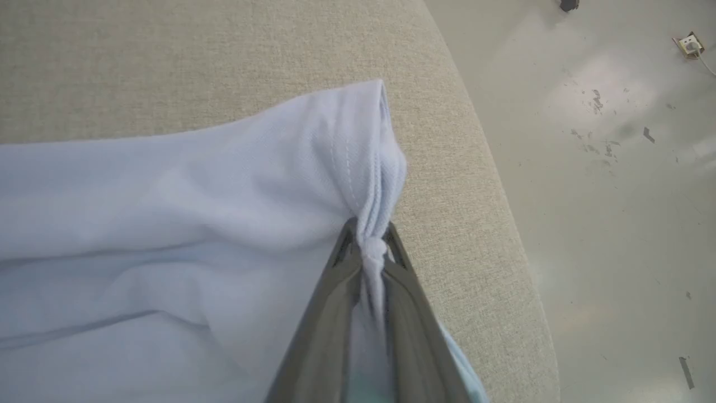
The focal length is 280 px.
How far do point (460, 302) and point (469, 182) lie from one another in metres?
0.088

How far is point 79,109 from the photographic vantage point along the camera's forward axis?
0.489 ft

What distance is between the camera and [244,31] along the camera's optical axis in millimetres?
202

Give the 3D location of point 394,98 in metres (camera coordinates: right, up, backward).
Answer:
(0.030, 0.081, -0.219)

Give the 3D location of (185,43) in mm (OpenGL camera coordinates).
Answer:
(-115, 106, -183)

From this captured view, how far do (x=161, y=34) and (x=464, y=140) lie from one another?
232mm

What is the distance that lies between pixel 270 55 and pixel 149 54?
0.076 meters

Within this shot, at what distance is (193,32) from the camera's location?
18.9 centimetres

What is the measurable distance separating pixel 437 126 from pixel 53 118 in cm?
24.6

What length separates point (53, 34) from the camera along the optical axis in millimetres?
162

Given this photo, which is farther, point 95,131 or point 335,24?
point 335,24

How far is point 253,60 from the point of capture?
0.193 m

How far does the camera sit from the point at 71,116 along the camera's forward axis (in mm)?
147

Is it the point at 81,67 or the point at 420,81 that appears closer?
the point at 81,67

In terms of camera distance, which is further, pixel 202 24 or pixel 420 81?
pixel 420 81

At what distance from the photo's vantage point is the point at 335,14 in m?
0.239

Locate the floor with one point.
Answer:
[615, 235]

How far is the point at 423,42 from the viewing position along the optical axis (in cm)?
25.9
